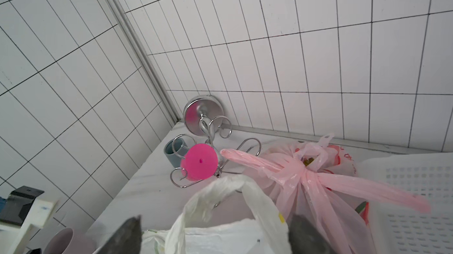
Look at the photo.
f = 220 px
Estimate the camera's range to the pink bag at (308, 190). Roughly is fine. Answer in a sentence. From the look of it, the pink bag is 13 inches from the camera.
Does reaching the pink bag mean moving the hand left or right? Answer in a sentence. To center on the pink bag, the arm must translate right.
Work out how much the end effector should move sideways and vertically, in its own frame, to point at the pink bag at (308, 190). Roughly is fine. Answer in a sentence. In the end effector's frame, pointing the fingers straight at the pink bag at (308, 190) calls for a shift of 6 inches right and 7 inches down.
